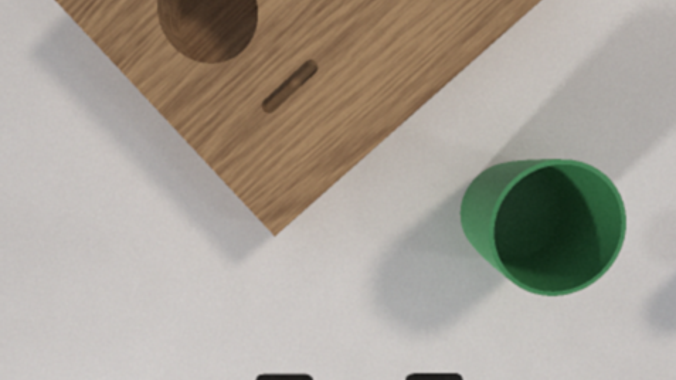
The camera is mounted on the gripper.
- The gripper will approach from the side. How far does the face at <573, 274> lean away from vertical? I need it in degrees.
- 0 deg
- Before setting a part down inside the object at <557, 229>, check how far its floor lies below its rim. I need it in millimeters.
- 47 millimetres
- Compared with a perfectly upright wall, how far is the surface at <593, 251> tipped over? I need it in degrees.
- 1 deg
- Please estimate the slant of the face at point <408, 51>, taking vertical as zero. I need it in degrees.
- 90 deg
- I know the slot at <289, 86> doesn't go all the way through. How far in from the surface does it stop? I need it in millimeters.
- 9 millimetres
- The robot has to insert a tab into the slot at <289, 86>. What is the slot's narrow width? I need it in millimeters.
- 6 millimetres
